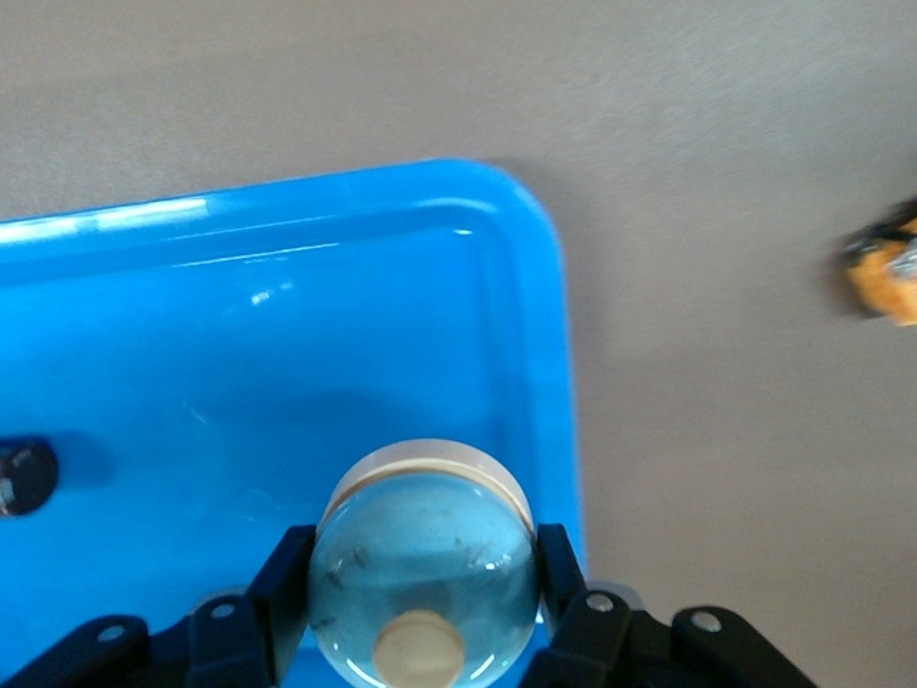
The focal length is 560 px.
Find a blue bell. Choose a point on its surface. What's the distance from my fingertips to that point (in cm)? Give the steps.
Where the fingertips would meet: at (425, 548), depth ≈ 16.4 cm
Blue bell: at (426, 575), depth ≈ 12.1 cm
Ahead = object depth - fingertip depth = 12.1 - 16.4 = -4.3 cm
Right of the fingertips ≈ 0.3 cm
Down from the fingertips ≈ -1.0 cm
Distance = √(ahead² + right² + down²) = √((-4.3)² + 0.3² + (-1.0)²) = 4.4 cm
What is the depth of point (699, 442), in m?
0.232
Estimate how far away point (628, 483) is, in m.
0.239
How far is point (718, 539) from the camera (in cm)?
24.7
